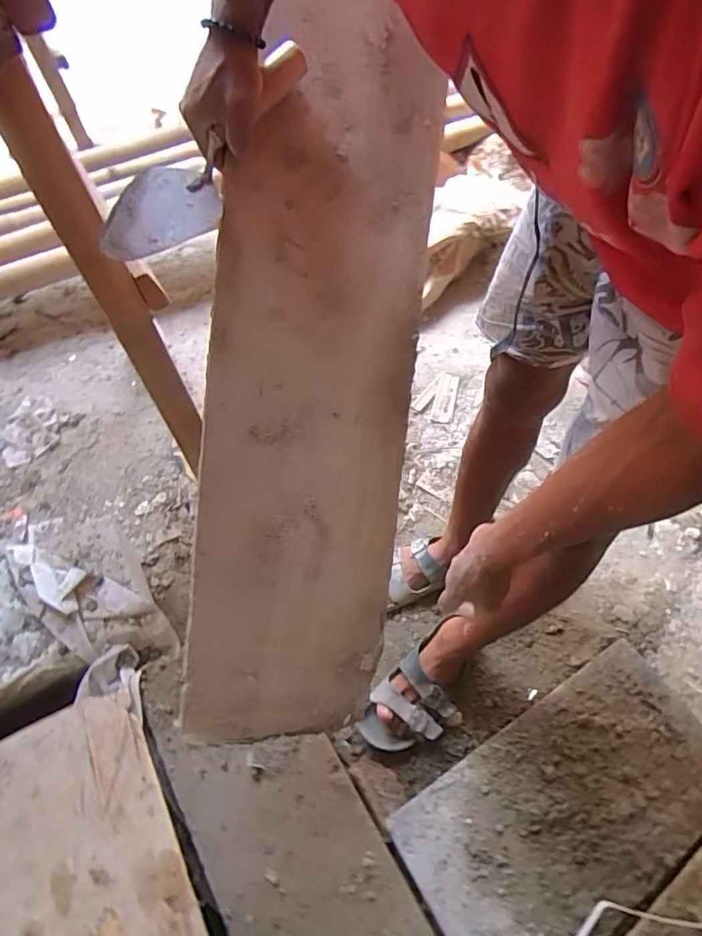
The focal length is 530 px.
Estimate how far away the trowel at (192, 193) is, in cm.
53.5
